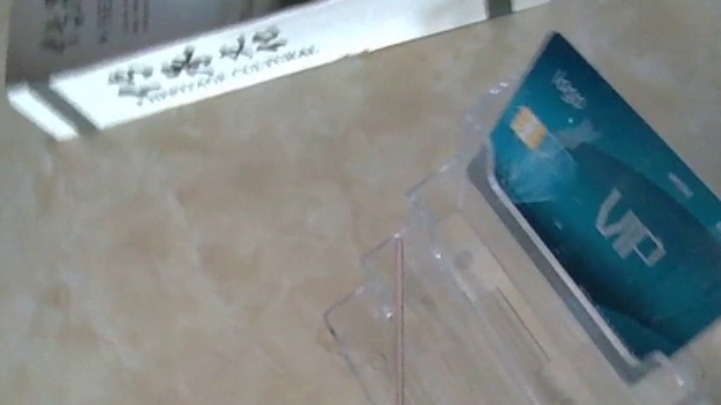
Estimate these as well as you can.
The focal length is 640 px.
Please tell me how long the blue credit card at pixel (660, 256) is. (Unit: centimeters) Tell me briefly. The estimated length of the blue credit card at pixel (660, 256) is 8.4 cm.
